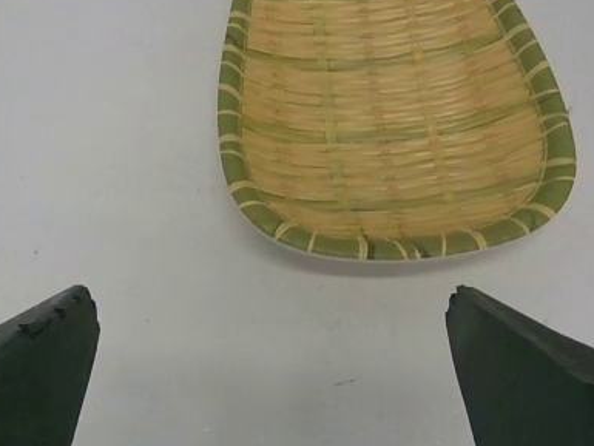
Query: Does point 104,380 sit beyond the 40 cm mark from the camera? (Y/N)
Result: N
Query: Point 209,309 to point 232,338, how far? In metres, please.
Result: 0.018 m
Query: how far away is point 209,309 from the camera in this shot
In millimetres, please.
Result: 284 mm
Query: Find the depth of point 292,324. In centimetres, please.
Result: 28.1 cm
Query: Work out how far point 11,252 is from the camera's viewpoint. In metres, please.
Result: 0.297 m
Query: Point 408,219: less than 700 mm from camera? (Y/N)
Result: Y
